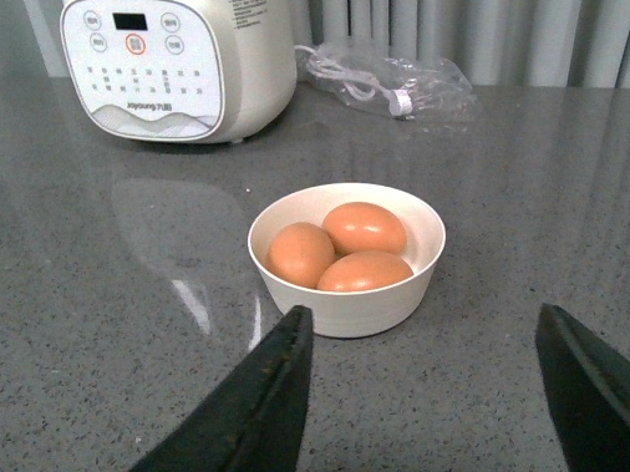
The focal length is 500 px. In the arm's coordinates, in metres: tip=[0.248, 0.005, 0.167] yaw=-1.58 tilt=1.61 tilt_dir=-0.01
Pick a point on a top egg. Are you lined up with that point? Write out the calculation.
Top egg: at (356, 226)
Where the gripper would land if lowered straight down: below the image
Error right in the image ~ -0.024 m
Error up in the image ~ 0.202 m
Image right, in the arm's axes = (cos(yaw), sin(yaw)) = (cos(-1.58), sin(-1.58)) = (-0.009, -1.000)
Image up, in the arm's axes = (-sin(yaw), cos(yaw)) = (1.000, -0.009)
Move = error right * image right + error up * image up = -0.024 * (-0.009, -1.000) + 0.202 * (1.000, -0.009) = (0.202, 0.022) m
New position = tip + move = (0.248, 0.005) + (0.202, 0.022) = (0.450, 0.027) m
Length of the move = sqrt(0.202**2 + 0.022**2) = 0.203 m
Lined up (within 0.02 m)? 0.203 >= 0.02, so no
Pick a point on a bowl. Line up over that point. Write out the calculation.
Bowl: at (362, 313)
Where the gripper would land if lowered straight down: below the image
Error right in the image ~ -0.018 m
Error up in the image ~ 0.131 m
Image right, in the arm's axes = (cos(yaw), sin(yaw)) = (cos(-1.58), sin(-1.58)) = (-0.009, -1.000)
Image up, in the arm's axes = (-sin(yaw), cos(yaw)) = (1.000, -0.009)
Move = error right * image right + error up * image up = -0.018 * (-0.009, -1.000) + 0.131 * (1.000, -0.009) = (0.131, 0.017) m
New position = tip + move = (0.248, 0.005) + (0.131, 0.017) = (0.379, 0.022) m
Length of the move = sqrt(0.131**2 + 0.017**2) = 0.132 m
Lined up before moving (within 0.02 m)? 0.132 >= 0.02, so no
